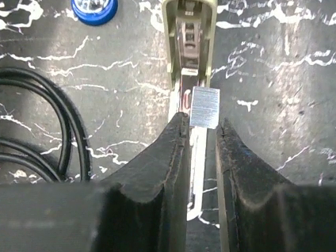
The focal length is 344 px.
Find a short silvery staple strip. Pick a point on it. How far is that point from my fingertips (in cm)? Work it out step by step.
Where the fingertips would meet: at (202, 121), depth ≈ 14.9 cm
Short silvery staple strip: at (204, 107), depth ≈ 15.0 cm
Forward = object depth - fingertip depth = 15.0 - 14.9 = 0.1 cm
Right of the fingertips ≈ 0.1 cm
Down from the fingertips ≈ -0.6 cm
Distance = √(forward² + right² + down²) = √(0.1² + 0.1² + (-0.6)²) = 0.6 cm
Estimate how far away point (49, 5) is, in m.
0.289
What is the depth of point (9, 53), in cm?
28.0
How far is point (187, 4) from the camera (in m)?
0.173
